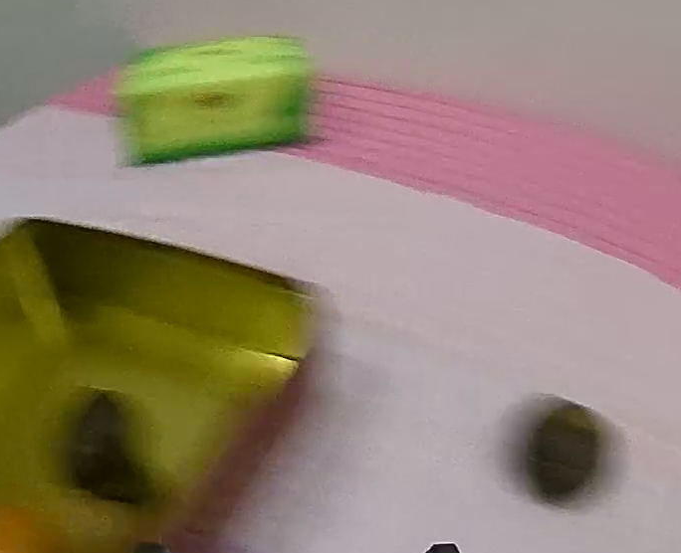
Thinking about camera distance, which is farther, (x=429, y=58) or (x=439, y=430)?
(x=429, y=58)

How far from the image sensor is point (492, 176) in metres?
0.402

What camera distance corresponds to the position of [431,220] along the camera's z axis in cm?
35.7

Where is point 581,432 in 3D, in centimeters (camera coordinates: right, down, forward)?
(8.8, 5.3, 20.4)

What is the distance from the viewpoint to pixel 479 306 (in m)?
0.295

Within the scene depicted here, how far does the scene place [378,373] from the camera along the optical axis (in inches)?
10.28

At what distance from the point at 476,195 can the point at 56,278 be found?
252 mm

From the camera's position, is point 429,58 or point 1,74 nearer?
point 429,58

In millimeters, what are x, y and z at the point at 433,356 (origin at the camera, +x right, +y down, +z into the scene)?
(41, 35, 268)

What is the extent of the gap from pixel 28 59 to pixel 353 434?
0.799m

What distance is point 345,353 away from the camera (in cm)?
27.0

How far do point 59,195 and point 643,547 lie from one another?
1.328ft

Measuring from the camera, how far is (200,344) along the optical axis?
272 millimetres

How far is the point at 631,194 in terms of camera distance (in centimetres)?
39.1

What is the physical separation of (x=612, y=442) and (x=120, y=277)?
231mm

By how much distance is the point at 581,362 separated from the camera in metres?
0.266

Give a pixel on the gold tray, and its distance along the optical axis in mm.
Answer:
(140,312), 287 mm

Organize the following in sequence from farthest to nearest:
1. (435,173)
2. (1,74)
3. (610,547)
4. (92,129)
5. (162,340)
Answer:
(1,74) > (92,129) > (435,173) > (162,340) > (610,547)
